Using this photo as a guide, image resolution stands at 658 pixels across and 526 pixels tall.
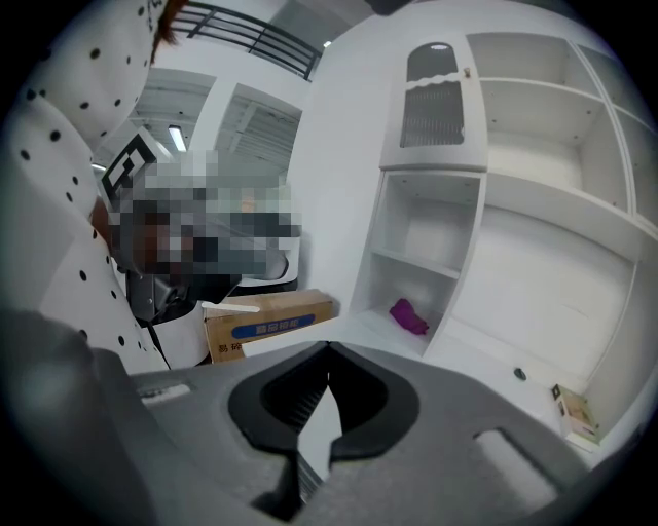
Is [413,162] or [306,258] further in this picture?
[306,258]

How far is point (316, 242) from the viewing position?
1.086 meters

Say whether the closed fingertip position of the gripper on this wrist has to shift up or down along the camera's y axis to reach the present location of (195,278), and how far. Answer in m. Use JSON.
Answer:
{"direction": "up", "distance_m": 0.037}

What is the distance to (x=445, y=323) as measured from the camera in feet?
1.018

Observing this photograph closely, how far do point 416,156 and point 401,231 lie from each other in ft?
0.953

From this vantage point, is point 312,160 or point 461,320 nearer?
point 461,320

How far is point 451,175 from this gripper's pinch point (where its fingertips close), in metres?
0.442

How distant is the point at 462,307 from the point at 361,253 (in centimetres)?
50.6

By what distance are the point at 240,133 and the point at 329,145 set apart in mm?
2160

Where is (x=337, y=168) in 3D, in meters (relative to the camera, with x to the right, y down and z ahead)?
(0.046, -0.609, 0.908)

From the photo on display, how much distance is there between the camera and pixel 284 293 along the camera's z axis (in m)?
0.795

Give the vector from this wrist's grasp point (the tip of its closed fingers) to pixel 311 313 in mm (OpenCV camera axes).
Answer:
(-91, 199, 651)

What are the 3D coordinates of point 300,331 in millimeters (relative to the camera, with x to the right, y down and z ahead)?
(-82, 187, 407)

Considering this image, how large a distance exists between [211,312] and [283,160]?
3.882m

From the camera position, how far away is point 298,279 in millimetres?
1281

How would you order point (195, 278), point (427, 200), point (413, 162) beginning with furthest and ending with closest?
point (427, 200) → point (413, 162) → point (195, 278)

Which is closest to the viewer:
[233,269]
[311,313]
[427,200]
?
[233,269]

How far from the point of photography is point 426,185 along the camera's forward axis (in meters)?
0.404

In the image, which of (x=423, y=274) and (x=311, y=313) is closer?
(x=423, y=274)

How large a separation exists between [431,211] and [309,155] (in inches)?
44.11

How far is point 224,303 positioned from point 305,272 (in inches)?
26.99

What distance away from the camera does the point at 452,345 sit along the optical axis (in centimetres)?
41.0

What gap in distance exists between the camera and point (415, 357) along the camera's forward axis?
14.19 inches

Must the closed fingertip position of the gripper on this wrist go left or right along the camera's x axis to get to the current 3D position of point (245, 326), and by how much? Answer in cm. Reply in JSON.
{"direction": "left", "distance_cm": 33.5}

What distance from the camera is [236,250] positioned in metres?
0.105

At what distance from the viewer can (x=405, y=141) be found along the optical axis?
353 mm

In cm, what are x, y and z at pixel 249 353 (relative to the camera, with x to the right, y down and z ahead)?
(-17.8, 19.8, 29.1)
